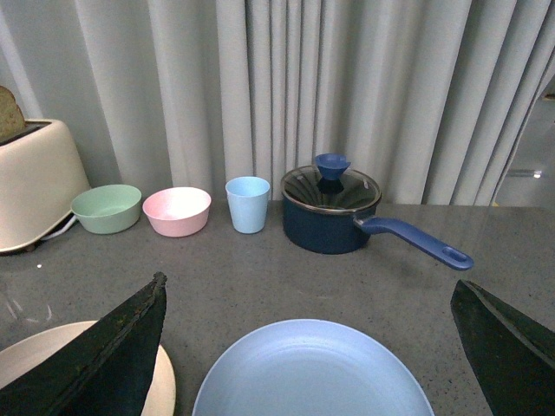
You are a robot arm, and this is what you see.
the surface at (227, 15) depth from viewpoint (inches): 21
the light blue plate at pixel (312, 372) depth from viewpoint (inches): 15
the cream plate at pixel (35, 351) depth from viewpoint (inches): 14
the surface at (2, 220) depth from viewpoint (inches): 20
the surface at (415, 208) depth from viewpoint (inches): 27
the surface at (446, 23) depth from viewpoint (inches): 21
